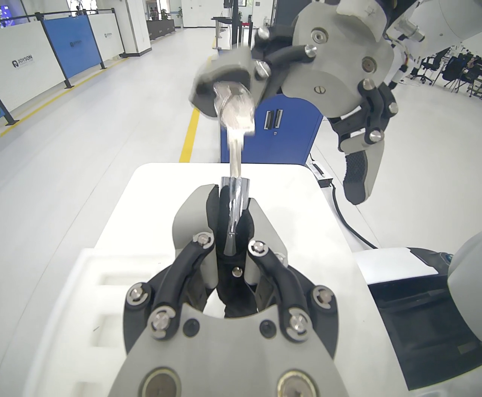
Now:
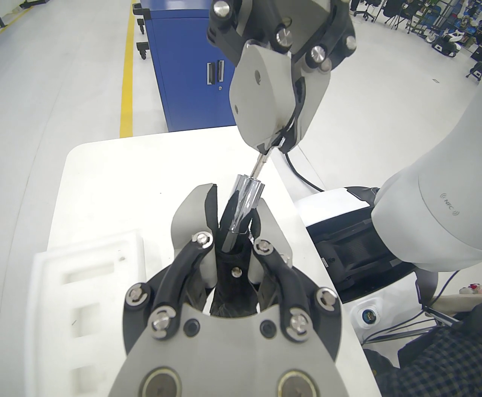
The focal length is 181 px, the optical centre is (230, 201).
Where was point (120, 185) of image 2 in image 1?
[174, 203]
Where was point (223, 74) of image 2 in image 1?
[280, 121]
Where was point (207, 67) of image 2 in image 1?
[266, 114]
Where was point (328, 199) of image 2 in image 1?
[386, 258]
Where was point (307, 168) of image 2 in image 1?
[359, 222]
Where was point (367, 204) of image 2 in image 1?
[435, 271]
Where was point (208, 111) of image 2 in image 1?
[260, 152]
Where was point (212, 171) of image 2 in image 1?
[262, 204]
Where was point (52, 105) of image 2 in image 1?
[130, 133]
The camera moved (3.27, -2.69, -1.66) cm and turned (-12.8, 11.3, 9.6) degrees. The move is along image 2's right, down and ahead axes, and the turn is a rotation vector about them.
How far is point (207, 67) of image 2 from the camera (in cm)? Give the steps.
In image 1: (266, 114)
Lens distortion: too large to triangulate
Estimated depth ≈ 91.9 cm
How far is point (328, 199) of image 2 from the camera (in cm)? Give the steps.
In image 1: (386, 258)
Lens distortion: too large to triangulate
Estimated depth ≈ 82.5 cm
